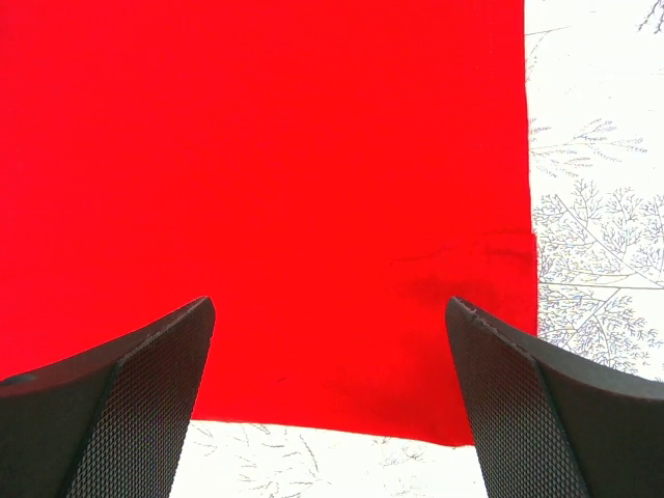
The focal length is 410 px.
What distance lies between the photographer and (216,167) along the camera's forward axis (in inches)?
9.63

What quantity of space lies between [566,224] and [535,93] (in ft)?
0.21

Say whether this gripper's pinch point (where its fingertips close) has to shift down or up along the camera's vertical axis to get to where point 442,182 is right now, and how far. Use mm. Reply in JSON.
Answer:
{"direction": "up", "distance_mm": 56}

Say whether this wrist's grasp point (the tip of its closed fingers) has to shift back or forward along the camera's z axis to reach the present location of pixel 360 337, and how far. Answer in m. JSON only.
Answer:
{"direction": "forward", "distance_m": 0.090}

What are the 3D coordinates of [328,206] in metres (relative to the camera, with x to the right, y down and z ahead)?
(-0.002, -0.026, 0.229)

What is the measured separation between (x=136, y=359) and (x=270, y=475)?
8.85 inches

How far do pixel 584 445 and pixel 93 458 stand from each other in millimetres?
87

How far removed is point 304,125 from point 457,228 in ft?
0.33

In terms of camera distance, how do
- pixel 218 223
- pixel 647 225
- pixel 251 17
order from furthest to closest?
1. pixel 218 223
2. pixel 251 17
3. pixel 647 225

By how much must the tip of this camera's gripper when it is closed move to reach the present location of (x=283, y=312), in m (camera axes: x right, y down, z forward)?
(-0.028, 0.017, 0.101)

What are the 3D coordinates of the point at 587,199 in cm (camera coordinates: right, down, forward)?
(12.2, -2.6, 19.2)

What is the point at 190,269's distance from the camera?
26.4 cm

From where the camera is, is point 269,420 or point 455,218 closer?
point 455,218

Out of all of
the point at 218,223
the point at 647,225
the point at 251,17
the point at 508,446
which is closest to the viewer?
the point at 508,446

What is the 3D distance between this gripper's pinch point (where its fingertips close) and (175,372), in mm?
57

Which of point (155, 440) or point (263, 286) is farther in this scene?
point (263, 286)

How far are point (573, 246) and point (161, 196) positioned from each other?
238 millimetres

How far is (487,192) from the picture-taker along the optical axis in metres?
0.20

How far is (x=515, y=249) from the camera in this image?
0.675 feet

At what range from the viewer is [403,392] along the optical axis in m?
0.24

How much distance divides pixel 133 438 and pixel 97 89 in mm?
247

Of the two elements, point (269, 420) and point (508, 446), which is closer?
point (508, 446)

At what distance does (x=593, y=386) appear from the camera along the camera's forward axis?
69mm

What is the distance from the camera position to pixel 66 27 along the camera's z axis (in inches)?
10.08

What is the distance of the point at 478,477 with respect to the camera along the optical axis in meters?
0.23

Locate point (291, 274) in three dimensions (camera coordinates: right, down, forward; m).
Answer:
(-0.025, 0.012, 0.245)

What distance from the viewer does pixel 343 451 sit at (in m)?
0.26
